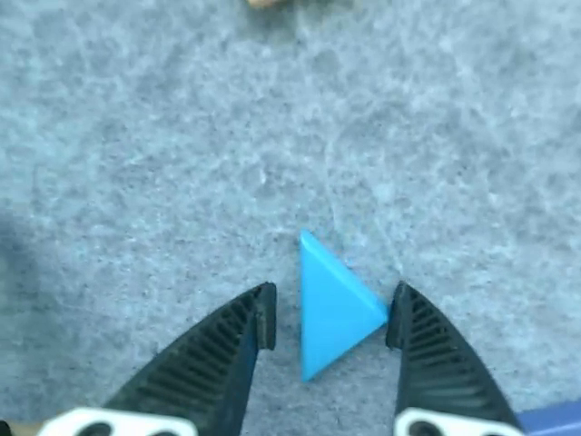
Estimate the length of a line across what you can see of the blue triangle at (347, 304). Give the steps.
Actual size ≈ 2.4 cm
Edges: (301, 305), (386, 304)
Size in pixels = √((386 − 301)² + (305 − 304)²) = 85 px
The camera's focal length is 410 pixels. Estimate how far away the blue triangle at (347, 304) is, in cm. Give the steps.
Depth = focal length × actual size ÷ size in pixels = 410 × 2.4 ÷ 85 = 11.6 cm
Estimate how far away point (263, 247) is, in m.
0.121
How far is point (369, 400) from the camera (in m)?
0.132
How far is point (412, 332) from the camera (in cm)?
9.9
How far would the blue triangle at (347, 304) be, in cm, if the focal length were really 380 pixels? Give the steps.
Depth = focal length × actual size ÷ size in pixels = 380 × 2.4 ÷ 85 = 10.7 cm
